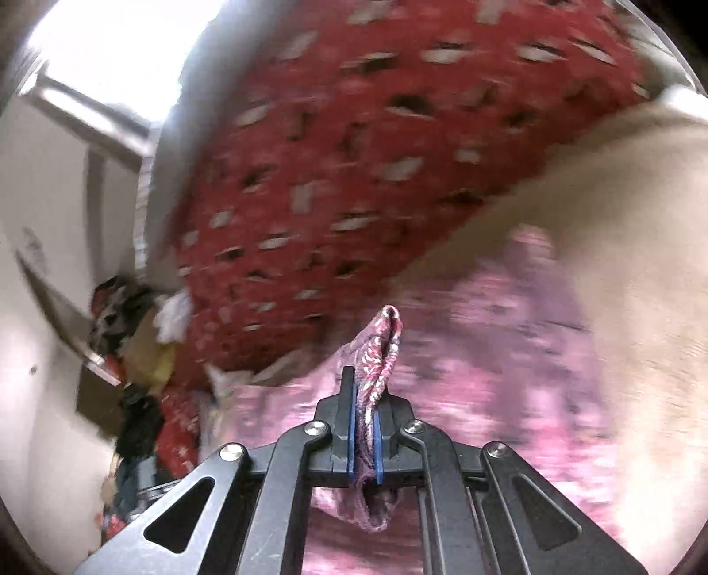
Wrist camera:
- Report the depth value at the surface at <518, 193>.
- ~7.0 inches
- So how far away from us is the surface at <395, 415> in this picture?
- ~3.6 inches
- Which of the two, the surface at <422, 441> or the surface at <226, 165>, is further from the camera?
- The surface at <226, 165>
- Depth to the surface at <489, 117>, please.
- ~7.2 inches
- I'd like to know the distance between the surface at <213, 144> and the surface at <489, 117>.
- ~11.1 inches
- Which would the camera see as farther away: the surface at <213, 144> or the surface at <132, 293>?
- The surface at <132, 293>
